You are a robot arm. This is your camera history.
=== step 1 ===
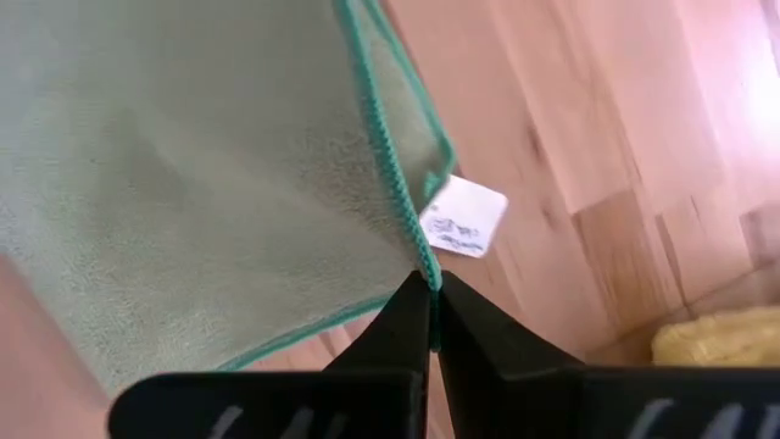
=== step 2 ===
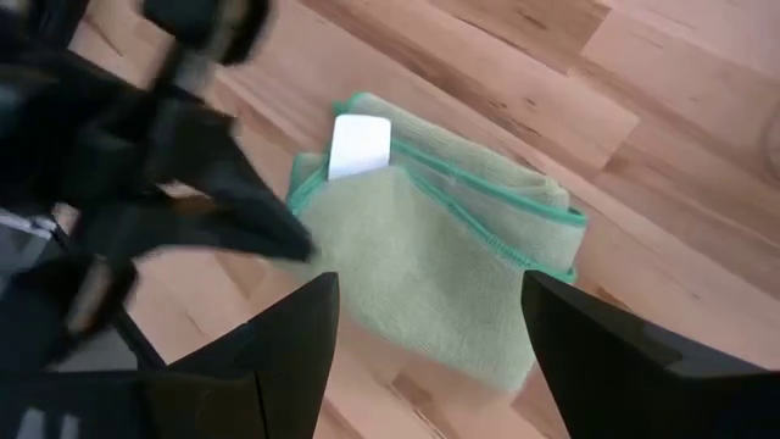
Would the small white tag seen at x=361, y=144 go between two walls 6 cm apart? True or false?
True.
